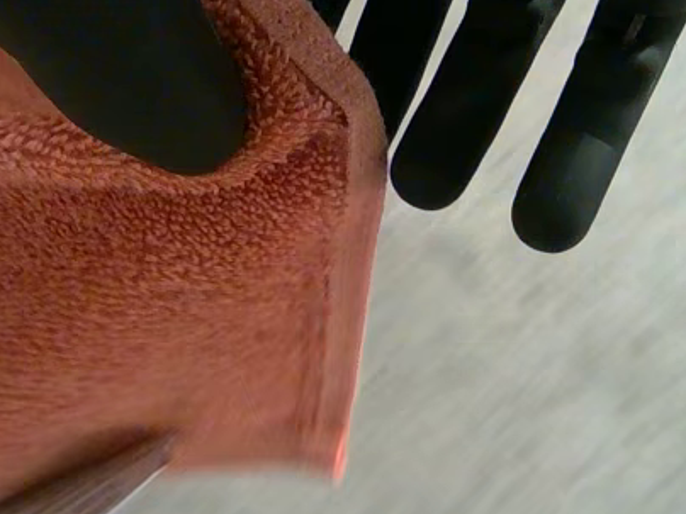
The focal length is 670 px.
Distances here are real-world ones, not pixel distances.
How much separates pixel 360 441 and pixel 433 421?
0.058 metres

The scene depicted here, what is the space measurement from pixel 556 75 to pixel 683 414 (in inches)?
11.58

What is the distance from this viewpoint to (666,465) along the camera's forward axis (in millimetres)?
522

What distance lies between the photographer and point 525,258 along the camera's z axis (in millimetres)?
537

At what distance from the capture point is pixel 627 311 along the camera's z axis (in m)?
0.534

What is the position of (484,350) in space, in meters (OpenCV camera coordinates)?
(0.111, 0.073, 0.526)

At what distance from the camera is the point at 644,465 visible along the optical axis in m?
0.521

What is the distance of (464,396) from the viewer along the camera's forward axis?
52.1 centimetres

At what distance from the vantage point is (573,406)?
1.719ft

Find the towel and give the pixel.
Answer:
(63,338)

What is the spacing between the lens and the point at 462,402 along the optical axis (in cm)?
52.0

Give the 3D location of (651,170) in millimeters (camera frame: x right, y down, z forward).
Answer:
(256, -72, 551)

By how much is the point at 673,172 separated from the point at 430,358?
0.842ft

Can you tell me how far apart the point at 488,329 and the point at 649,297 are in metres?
0.134

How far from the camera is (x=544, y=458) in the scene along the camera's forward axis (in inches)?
20.40
